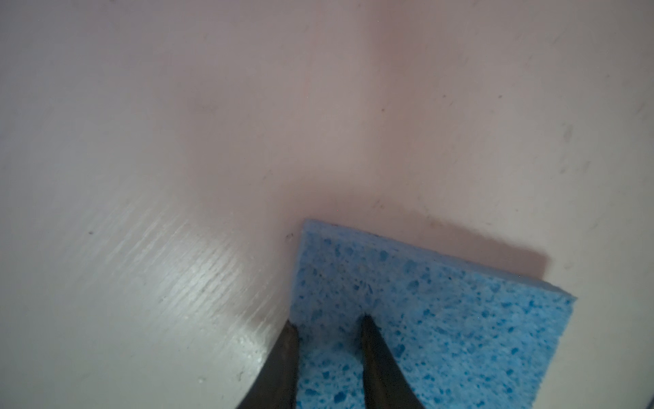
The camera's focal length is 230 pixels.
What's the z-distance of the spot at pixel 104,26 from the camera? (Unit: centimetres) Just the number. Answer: 7.3
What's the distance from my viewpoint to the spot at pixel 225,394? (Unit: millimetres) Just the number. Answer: 99
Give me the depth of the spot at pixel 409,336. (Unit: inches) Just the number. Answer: 3.6
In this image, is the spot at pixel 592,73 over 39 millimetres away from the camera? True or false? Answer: True.
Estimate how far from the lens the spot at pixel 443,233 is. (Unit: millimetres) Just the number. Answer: 100
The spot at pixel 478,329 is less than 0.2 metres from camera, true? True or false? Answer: True.
